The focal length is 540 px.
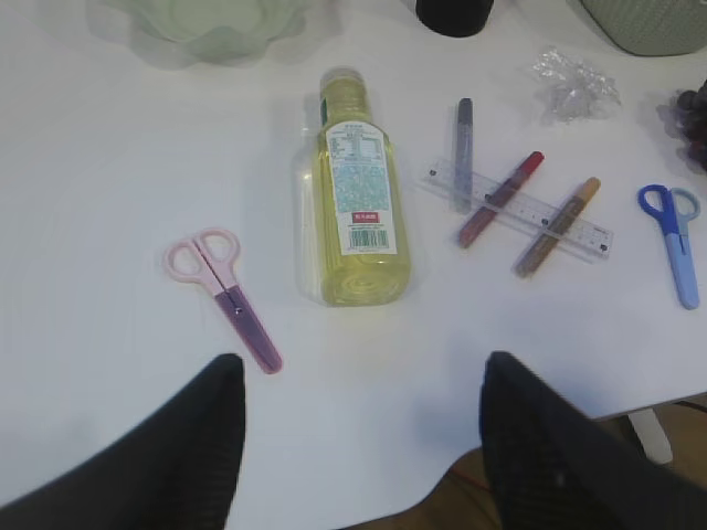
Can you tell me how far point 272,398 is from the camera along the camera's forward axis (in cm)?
35.8

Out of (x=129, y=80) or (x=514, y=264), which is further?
(x=129, y=80)

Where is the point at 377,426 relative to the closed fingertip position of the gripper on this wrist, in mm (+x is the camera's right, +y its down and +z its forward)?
(13, 86, 236)

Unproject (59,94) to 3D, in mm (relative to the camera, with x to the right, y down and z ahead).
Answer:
(-253, -131, 470)

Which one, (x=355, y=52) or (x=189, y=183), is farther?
(x=355, y=52)

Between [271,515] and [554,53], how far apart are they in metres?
0.509

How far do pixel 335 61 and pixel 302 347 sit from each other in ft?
0.985

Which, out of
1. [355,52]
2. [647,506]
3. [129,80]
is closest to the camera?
[647,506]

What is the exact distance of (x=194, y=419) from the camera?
0.292 ft

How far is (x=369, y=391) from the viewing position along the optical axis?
1.208 feet

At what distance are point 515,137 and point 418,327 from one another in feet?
0.741

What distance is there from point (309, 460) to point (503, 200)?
0.855 feet

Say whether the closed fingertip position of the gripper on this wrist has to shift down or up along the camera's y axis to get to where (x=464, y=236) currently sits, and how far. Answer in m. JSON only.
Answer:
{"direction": "up", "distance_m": 0.040}

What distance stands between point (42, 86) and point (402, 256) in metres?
0.351

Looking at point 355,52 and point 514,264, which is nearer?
point 514,264

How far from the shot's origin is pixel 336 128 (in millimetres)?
408

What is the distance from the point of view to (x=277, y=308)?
391 mm

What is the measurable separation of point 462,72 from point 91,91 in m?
0.349

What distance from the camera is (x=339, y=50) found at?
54.8 centimetres

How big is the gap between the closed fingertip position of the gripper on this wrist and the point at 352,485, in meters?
0.245

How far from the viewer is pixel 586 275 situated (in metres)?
0.441

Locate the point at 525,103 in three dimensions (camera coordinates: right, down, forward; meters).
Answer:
(0.169, -0.143, 0.541)

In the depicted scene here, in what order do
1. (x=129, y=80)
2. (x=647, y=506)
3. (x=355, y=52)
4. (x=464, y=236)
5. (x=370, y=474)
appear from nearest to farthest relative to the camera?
(x=647, y=506) < (x=370, y=474) < (x=464, y=236) < (x=129, y=80) < (x=355, y=52)

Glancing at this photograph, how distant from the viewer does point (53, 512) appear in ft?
0.209

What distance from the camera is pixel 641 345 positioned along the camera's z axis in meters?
0.416

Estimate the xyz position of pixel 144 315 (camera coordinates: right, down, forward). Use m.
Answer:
(-0.145, 0.047, 0.376)

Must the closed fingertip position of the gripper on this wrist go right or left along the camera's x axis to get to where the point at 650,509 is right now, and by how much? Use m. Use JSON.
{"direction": "right", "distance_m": 0.033}
